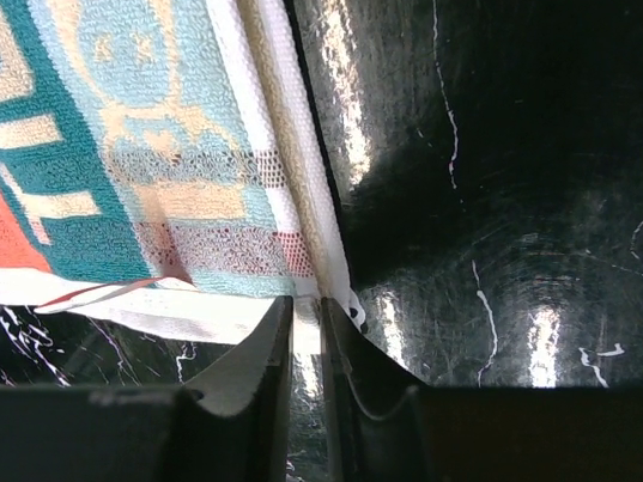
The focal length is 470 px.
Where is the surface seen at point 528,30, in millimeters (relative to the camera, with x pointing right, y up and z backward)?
(42, 42, -95)

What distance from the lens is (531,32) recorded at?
95 millimetres

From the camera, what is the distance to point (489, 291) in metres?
0.13

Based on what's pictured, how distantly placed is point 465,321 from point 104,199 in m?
0.13

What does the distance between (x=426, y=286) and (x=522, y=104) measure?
5.9cm

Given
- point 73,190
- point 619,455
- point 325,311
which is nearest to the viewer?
point 619,455

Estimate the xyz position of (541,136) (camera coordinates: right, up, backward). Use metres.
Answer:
(0.049, 0.023, -0.105)

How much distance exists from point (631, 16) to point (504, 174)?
39 millimetres

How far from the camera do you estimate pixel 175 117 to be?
0.13m

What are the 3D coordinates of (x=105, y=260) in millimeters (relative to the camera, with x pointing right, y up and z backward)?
(-84, -7, -180)

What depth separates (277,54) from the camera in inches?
4.53

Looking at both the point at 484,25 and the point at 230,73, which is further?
the point at 230,73

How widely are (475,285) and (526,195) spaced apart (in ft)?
0.10

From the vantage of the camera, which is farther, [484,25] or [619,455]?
[484,25]

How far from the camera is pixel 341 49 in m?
0.11

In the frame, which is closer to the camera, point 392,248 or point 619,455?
point 619,455

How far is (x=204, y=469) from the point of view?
0.05 meters

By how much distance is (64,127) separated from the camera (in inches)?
5.88

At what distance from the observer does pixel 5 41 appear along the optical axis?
0.457 feet

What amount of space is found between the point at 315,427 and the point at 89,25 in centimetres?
17.6

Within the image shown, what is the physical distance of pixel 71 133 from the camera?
149 mm

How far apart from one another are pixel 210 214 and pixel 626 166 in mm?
112

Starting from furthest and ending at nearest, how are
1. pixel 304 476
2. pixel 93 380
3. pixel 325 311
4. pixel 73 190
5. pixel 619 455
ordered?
pixel 93 380, pixel 304 476, pixel 73 190, pixel 325 311, pixel 619 455
